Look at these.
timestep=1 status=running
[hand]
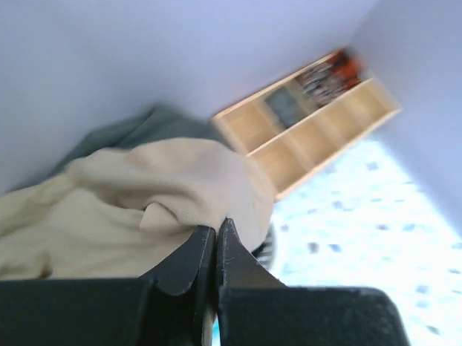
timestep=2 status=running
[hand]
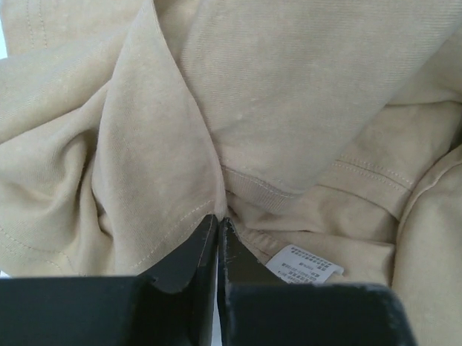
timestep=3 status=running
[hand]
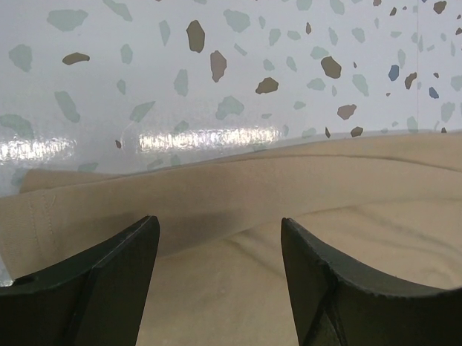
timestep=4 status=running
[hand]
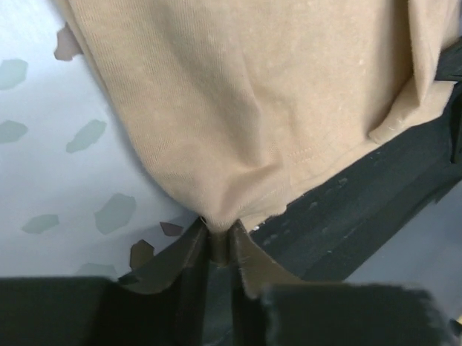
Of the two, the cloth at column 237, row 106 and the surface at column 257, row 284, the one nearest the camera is the surface at column 257, row 284.
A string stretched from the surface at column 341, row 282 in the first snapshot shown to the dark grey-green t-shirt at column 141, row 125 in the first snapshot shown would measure 37.6 cm.
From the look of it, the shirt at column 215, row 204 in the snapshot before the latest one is 19.4 cm from the camera.
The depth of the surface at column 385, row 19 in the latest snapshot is 17.1 cm.
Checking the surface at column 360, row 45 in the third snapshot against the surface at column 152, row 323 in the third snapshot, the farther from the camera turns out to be the surface at column 360, row 45 in the third snapshot.
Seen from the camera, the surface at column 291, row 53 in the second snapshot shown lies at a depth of 11.0 cm.
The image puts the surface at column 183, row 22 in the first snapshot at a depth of 24.3 cm.
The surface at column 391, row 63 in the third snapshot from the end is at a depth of 10.6 cm.
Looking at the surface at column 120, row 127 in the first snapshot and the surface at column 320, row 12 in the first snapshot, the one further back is the surface at column 320, row 12 in the first snapshot.
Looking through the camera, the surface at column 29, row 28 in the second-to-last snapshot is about 16.0 cm away.
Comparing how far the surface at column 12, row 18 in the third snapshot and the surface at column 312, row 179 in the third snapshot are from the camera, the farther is the surface at column 312, row 179 in the third snapshot.
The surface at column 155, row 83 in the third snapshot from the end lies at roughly 12.3 cm from the camera.
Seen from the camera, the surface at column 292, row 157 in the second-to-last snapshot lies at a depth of 21.4 cm.
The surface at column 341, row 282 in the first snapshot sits 44.9 cm from the camera.
